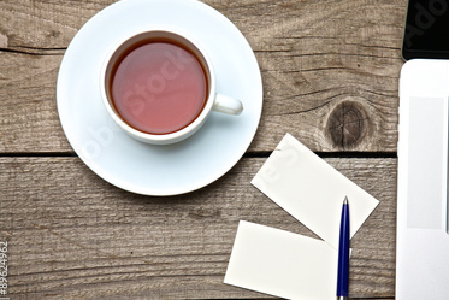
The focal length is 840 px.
How far is the white teacup seen at (160,86) from where the picture was taken?
Approximately 25.0 inches.
What distance is the blank white business card seen at (312,189) from the camera at?
Depth: 26.2 inches.
The white teacup seen at (160,86) to the blue ballpoint pen seen at (343,286), how far?
8.2 inches or so.
Give the depth of the white saucer seen at (141,156) relative to the camera.
Its depth is about 25.3 inches.
So how far is the blank white business card seen at (312,189) from the white saucer seen at (141,156)?
Approximately 5.3 inches.
Give me the range from the camera to the blue ballpoint pen seen at (343,286).
Maybe 25.7 inches.
